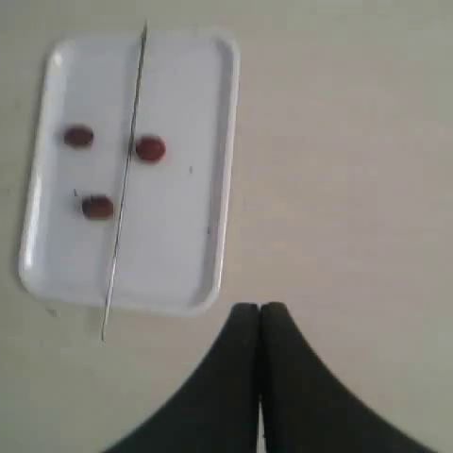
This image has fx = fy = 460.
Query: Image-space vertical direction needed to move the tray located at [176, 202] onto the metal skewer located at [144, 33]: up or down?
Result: up
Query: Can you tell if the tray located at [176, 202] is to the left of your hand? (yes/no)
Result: yes
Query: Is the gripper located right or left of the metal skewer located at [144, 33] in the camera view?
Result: right
